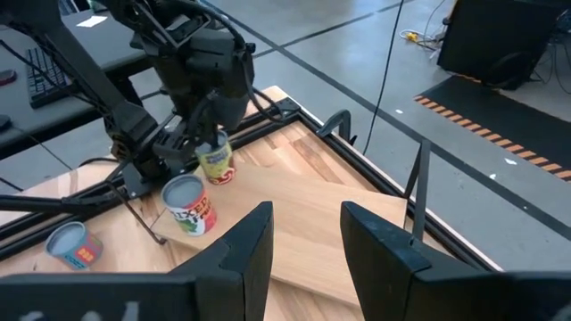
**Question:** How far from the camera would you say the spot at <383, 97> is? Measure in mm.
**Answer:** 2271

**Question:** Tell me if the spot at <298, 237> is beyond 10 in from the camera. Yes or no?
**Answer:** yes

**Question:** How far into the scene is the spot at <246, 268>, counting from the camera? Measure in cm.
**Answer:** 6

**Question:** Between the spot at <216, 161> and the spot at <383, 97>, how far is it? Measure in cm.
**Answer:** 204

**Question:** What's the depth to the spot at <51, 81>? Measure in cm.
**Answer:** 84

